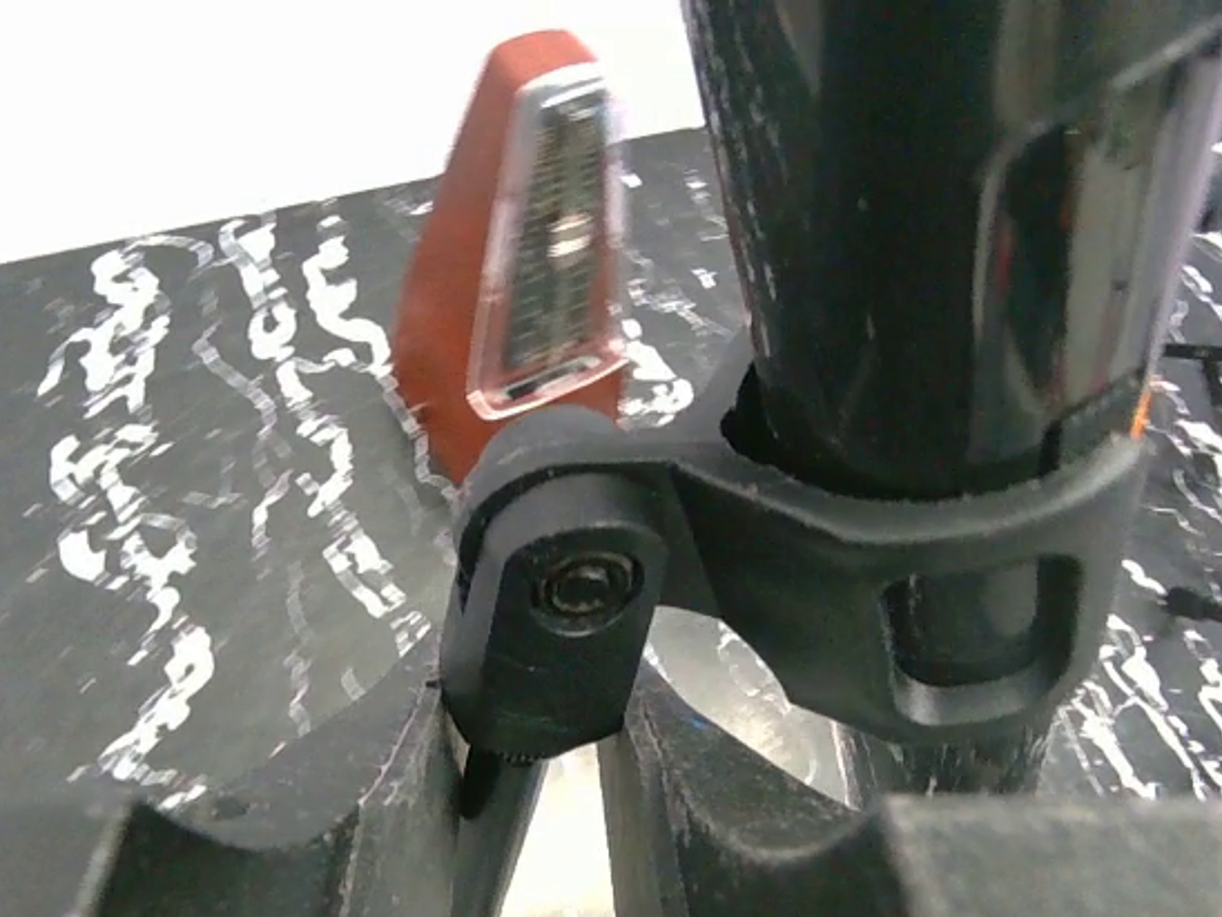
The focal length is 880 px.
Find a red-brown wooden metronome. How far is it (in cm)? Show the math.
Pixel: (507, 324)
Endpoints: (413, 258), (619, 253)
Apparent size = √((619 - 413)² + (258 - 253)²) = 206 px
Real size ≈ 9.2 cm
Depth = focal length · real size / apparent size = 880 · 9.2 / 206 = 39.3 cm
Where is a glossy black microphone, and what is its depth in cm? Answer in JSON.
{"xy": [964, 184], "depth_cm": 5.8}
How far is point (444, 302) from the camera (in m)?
0.384
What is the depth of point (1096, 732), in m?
0.429
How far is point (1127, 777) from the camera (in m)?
0.419
